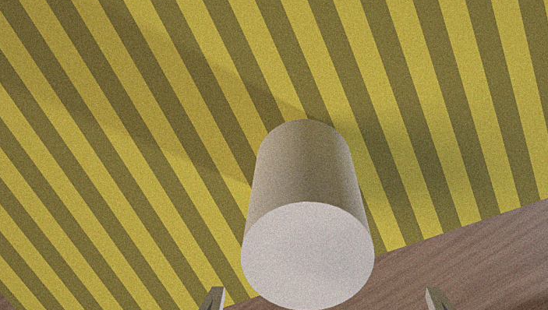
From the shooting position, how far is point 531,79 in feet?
0.758

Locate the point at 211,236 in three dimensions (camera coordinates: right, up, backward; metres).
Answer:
(-0.036, -0.047, -0.278)

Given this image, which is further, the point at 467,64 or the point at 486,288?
the point at 486,288

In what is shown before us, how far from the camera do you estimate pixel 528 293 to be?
288mm

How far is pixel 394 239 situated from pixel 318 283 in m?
0.103

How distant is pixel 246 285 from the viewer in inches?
11.52

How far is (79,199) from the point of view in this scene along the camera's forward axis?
27.1cm

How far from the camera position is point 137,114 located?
24.8 cm

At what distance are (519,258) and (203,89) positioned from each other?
0.207 meters

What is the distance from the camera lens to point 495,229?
269mm

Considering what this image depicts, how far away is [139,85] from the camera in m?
0.241

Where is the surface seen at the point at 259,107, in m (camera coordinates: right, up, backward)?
(-0.007, 0.024, -0.243)

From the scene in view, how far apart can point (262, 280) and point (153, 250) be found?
0.389ft

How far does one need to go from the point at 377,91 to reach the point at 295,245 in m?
0.099

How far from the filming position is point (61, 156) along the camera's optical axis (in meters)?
0.260
